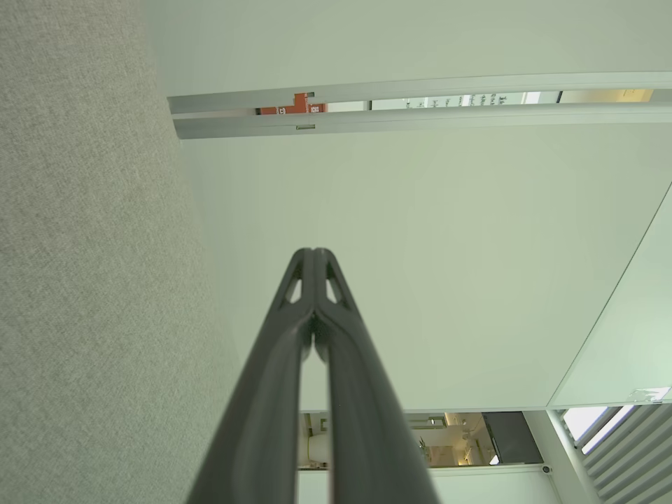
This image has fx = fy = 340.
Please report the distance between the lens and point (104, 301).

approximately 0.206 m

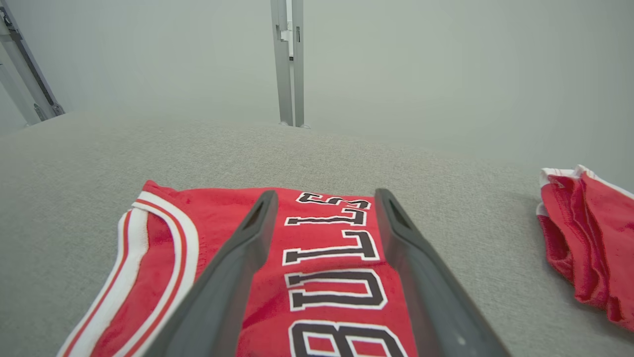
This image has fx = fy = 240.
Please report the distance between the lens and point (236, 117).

approximately 0.815 m

